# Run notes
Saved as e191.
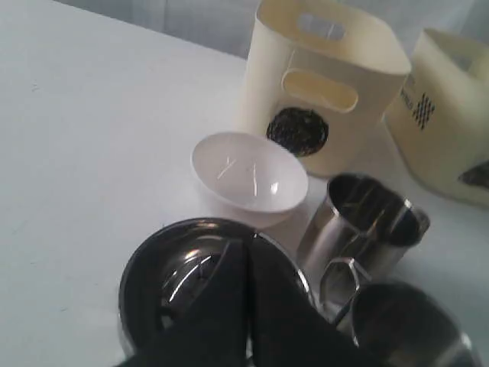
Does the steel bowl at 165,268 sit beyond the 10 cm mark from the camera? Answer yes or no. yes
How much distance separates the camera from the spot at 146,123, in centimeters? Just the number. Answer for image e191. 46.4
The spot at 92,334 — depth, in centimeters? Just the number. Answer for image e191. 24.3
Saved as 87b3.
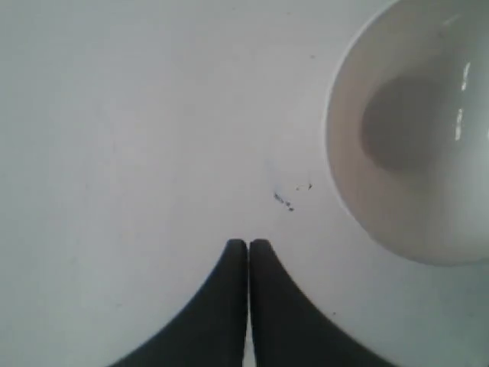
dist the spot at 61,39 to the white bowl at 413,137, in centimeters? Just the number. 19.6
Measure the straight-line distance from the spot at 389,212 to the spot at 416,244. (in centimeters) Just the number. 2.5
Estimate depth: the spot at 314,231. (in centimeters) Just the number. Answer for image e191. 32.4
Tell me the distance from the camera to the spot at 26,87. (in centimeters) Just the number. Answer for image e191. 45.2
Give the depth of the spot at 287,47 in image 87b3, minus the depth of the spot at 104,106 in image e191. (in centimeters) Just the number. -26.3
